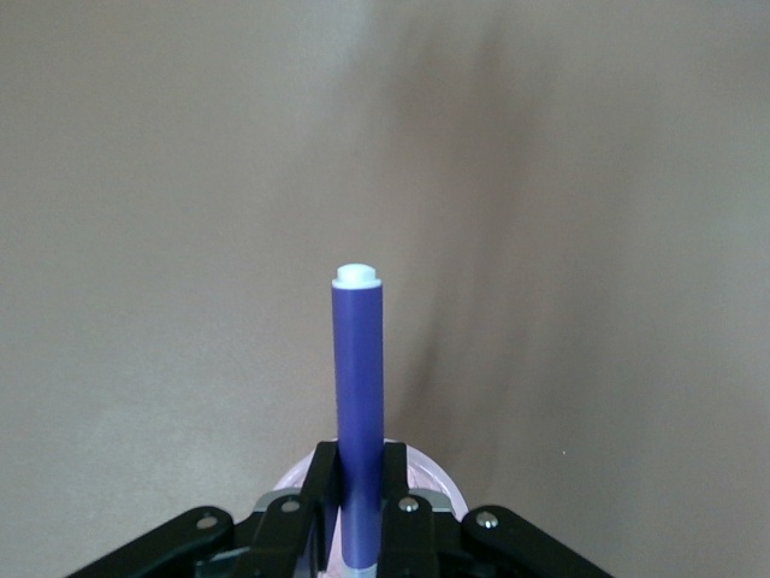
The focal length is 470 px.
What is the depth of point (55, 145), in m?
0.301
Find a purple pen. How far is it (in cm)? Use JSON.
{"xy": [356, 288], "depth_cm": 13.1}
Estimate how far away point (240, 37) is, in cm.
33.6
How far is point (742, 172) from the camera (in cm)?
36.8
